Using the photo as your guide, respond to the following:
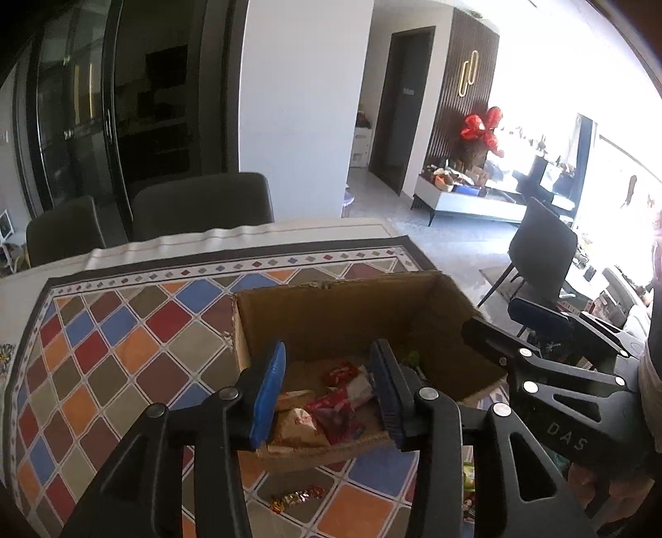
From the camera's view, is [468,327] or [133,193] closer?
[468,327]

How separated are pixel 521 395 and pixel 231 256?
0.508 metres

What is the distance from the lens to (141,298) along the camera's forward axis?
14.83 inches

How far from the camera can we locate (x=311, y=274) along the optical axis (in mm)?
476

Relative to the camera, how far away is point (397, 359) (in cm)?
34.3

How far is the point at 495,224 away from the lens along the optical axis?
2.650m

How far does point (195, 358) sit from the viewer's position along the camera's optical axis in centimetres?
31.6

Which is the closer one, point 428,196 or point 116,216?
point 116,216

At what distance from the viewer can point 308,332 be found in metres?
0.279

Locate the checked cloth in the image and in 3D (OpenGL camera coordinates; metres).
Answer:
[124, 343], at (-0.326, -0.099, -0.304)

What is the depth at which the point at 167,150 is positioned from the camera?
230.7cm

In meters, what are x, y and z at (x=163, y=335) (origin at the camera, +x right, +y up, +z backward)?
(-0.257, -0.083, -0.332)

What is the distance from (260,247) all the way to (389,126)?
330.2 centimetres

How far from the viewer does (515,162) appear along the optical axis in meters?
2.306

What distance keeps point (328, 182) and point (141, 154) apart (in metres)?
2.614

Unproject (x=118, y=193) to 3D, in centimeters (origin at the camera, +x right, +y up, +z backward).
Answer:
(-121.4, 51.0, -103.5)

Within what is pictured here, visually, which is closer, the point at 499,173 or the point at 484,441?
the point at 484,441

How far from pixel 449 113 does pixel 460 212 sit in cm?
101.4
